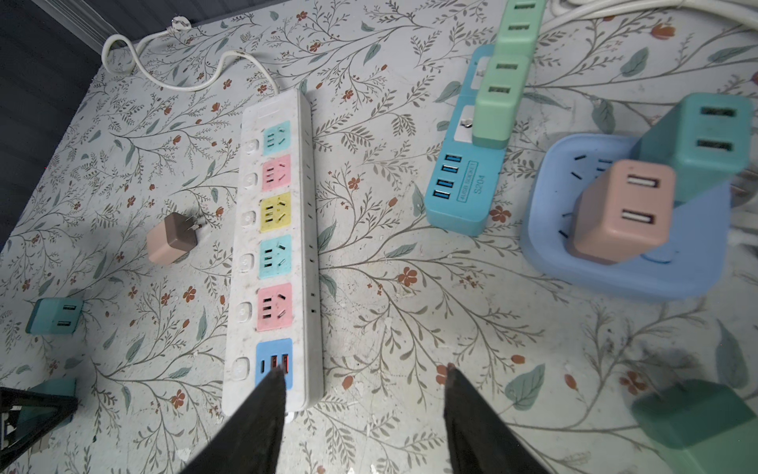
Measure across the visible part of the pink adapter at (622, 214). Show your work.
Real size ≈ 5.3 cm
Edge pixels: (613, 264), (632, 160)
Size in the image = √((632 − 613)² + (264 − 160)²) = 106 px
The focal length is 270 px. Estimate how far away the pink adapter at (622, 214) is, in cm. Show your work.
Depth = focal length × real size ÷ size in the image = 270 × 5.3 ÷ 106 = 13.5 cm
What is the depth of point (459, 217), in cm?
20.1
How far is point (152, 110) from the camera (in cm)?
44.4
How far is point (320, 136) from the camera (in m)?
0.310
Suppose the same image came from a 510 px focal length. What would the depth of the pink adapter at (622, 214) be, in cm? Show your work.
Depth = focal length × real size ÷ size in the image = 510 × 5.3 ÷ 106 = 25.5 cm
